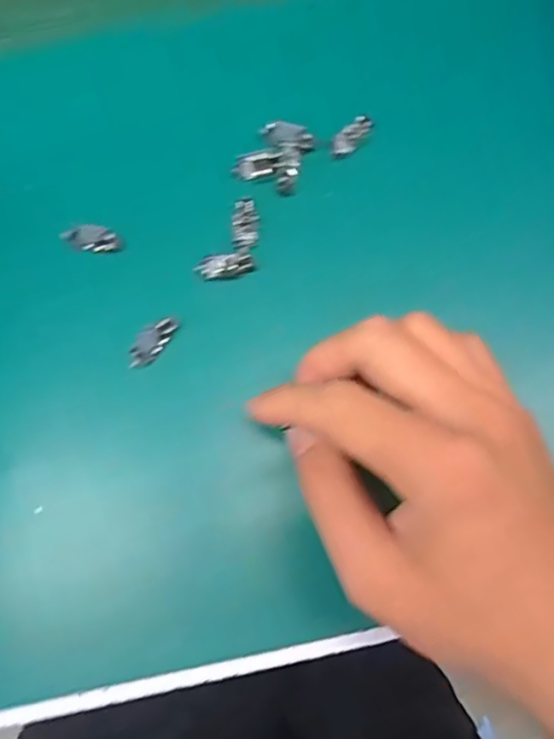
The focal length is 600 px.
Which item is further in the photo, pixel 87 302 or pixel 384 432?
pixel 87 302

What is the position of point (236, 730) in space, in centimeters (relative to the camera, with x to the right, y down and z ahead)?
(-2.4, 21.2, 35.0)

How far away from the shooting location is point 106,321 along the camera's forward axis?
0.392 m

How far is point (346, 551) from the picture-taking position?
201 millimetres

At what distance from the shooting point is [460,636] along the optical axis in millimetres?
187

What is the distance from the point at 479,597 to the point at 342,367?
8.6 cm

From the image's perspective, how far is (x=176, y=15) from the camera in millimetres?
340

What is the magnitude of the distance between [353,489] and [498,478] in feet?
0.162

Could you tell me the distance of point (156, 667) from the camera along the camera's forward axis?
40.8 centimetres

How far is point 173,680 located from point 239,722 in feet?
0.503

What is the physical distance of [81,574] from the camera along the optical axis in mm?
395

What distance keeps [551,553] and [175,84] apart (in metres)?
0.323

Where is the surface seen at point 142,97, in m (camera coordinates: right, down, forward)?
(-0.080, -0.162, 0.355)

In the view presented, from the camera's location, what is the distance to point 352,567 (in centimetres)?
19.9

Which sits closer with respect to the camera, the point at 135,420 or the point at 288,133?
the point at 288,133

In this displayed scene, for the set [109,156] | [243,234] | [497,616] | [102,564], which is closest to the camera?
[497,616]

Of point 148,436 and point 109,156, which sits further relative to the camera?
point 148,436

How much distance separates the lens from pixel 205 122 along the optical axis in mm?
373

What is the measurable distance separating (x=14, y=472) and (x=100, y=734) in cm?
15.6

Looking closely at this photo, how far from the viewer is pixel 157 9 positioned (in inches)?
13.22

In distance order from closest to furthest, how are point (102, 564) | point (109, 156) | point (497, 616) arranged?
1. point (497, 616)
2. point (109, 156)
3. point (102, 564)

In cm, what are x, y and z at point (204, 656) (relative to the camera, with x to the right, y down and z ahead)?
(-5.1, 20.3, 42.2)

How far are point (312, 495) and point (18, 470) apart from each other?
9.21 inches
